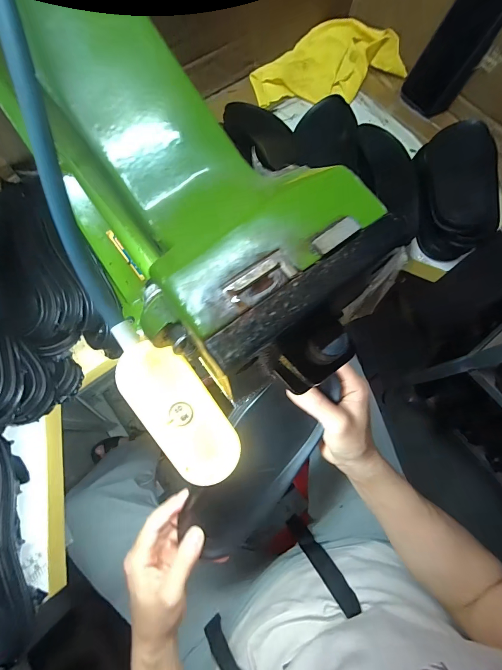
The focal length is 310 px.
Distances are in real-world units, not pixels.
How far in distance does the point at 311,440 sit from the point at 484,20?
27.75 inches

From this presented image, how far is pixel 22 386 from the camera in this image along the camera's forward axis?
35.6 cm

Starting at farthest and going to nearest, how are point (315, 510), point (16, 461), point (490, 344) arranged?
point (490, 344) → point (315, 510) → point (16, 461)

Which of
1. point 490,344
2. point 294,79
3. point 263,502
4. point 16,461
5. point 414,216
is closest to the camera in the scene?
point 263,502

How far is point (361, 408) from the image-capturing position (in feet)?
0.96

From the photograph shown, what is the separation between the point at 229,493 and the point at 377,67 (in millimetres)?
830

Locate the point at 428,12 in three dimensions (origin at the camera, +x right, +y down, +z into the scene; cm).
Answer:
(32.7, -59.5, 56.8)

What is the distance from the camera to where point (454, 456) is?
1.07 meters

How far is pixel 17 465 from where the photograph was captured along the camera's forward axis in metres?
0.38

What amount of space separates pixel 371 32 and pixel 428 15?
4.05 inches

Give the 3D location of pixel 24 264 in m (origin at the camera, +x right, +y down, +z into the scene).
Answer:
(-0.296, -0.092, 0.402)

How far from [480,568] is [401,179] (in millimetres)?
510

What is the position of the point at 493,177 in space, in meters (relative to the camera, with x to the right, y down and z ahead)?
(0.361, -0.234, 0.459)

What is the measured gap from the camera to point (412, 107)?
61.5 centimetres

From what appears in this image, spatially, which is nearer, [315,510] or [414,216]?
[414,216]

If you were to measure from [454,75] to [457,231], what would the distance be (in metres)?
0.33

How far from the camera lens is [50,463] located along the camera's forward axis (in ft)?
1.30

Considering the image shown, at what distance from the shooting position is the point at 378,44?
61.6 cm

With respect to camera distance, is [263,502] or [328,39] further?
[328,39]

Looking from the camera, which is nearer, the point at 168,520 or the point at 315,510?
the point at 168,520

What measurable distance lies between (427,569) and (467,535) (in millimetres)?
58

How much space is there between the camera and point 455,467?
109.0 cm

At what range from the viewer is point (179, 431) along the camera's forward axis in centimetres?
14.5
